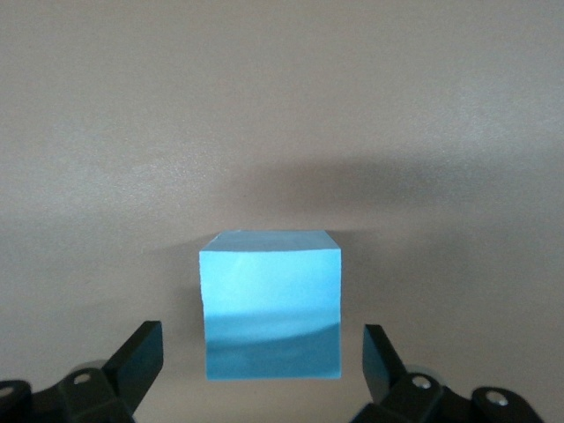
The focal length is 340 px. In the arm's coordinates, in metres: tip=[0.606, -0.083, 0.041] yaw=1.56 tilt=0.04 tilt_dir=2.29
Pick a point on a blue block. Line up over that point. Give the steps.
Blue block: at (270, 304)
Where the gripper would land: (263, 344)
Error right in the image ≈ 0.005 m
Error up in the image ≈ 0.024 m
Image right, in the arm's axes = (cos(yaw), sin(yaw)) = (cos(1.56), sin(1.56)) = (0.011, 1.000)
Image up, in the arm's axes = (-sin(yaw), cos(yaw)) = (-1.000, 0.011)
Move = error right × image right + error up × image up = 0.005 × (0.011, 1.000) + 0.024 × (-1.000, 0.011) = (-0.024, 0.005) m
New position = tip + move = (0.606, -0.083) + (-0.024, 0.005) = (0.582, -0.078) m
Length of the move = √((-0.024)² + 0.005²) = 0.025 m
Lined up before the move (within 0.02 m)? 0.025 ≥ 0.02, so no
